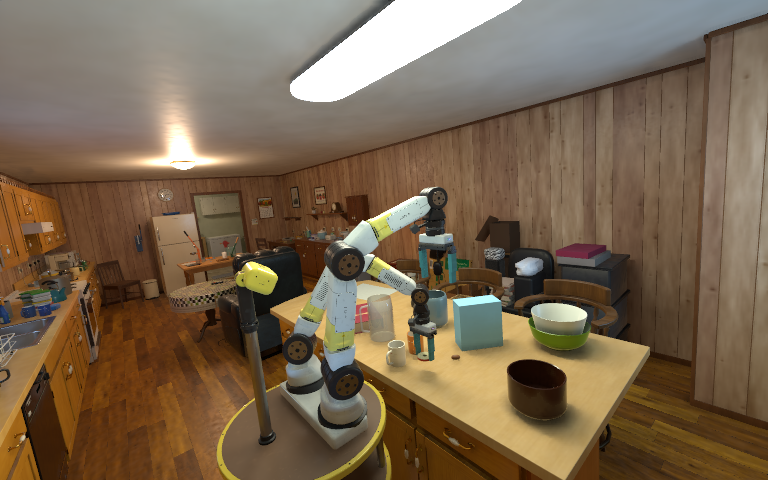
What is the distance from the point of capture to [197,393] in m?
2.968

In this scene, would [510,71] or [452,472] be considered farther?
[510,71]

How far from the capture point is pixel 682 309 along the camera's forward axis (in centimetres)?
266.1

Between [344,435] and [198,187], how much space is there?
770.2 cm

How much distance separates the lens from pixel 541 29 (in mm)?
1669

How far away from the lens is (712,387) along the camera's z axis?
84.53 inches

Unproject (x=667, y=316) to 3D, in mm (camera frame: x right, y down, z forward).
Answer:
(2444, 660, 2744)

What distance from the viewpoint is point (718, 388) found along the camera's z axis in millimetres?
2125

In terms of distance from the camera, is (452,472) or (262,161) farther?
(262,161)

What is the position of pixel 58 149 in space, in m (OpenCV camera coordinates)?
(-3.387, -0.942, 3.311)

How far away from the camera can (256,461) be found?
0.972 metres

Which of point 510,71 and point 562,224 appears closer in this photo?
point 510,71

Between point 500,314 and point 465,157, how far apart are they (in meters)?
2.946

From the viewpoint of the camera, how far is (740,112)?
1862mm

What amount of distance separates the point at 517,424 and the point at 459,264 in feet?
11.116

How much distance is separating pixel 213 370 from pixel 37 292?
5.545 ft

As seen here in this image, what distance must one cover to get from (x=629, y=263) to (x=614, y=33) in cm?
198.9

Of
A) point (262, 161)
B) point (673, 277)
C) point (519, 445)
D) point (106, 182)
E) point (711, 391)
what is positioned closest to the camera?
point (519, 445)

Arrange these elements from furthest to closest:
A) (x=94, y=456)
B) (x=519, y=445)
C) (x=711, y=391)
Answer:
(x=94, y=456), (x=711, y=391), (x=519, y=445)

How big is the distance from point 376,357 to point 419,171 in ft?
11.683

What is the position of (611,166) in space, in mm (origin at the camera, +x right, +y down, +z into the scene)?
(2057, -664, 2876)

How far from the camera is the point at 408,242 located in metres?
5.075

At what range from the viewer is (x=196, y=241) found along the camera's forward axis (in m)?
6.658
